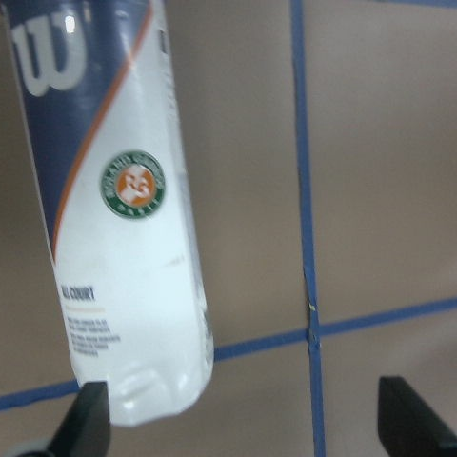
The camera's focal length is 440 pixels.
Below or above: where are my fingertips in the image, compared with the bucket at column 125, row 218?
below

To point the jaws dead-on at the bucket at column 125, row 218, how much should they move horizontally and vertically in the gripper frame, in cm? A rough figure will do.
left by 5 centimetres, up by 6 centimetres

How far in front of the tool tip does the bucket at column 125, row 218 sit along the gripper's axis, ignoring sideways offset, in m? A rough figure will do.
0.04 metres

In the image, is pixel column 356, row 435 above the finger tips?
no

